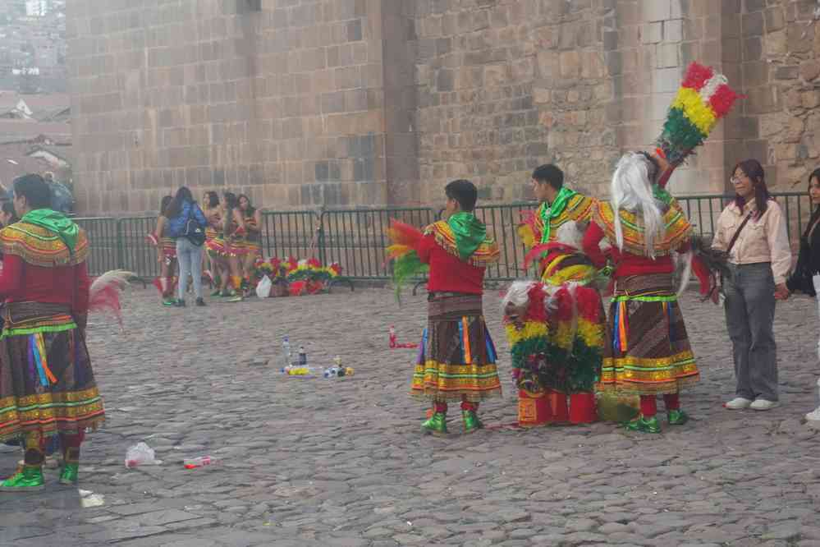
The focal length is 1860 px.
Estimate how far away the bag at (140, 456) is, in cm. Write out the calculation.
Edge pixels: (124, 462), (160, 462)
Real size ≈ 21.0 cm
Apparent size = 160 − 124 = 36 px
Depth = focal length × real size ÷ apparent size = 1860 × 21.0 ÷ 36 = 1085.0 cm
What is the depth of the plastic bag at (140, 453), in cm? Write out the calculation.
Edge pixels: (124, 462), (161, 462)
Real size ≈ 21.2 cm
Apparent size = 161 − 124 = 37 px
Depth = focal length × real size ÷ apparent size = 1860 × 21.2 ÷ 37 = 1065.7 cm
